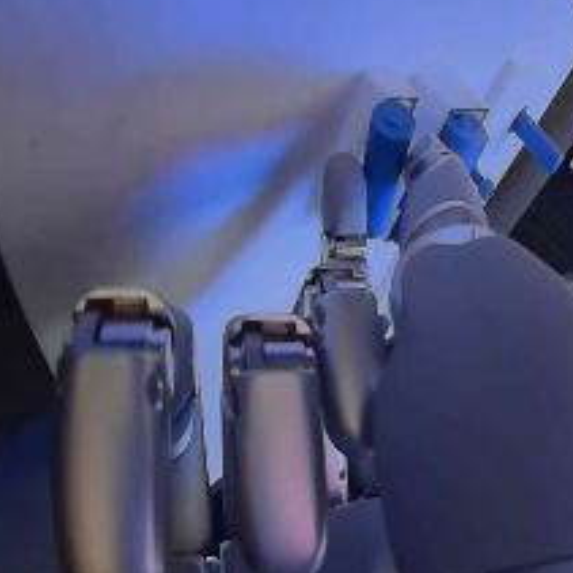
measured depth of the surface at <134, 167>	0.09 m.
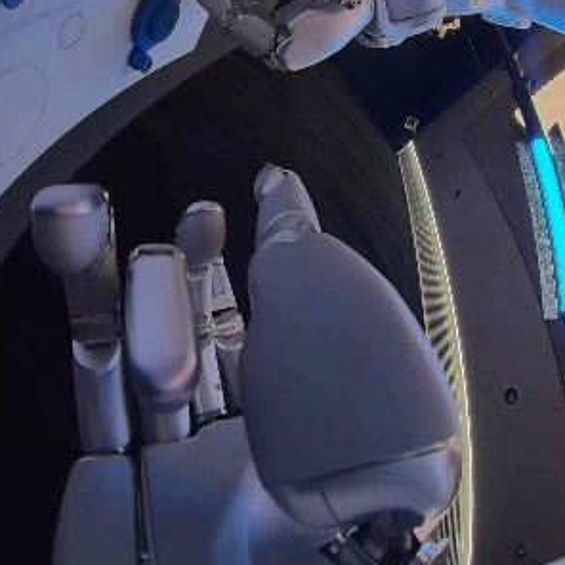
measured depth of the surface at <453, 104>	2.25 m.
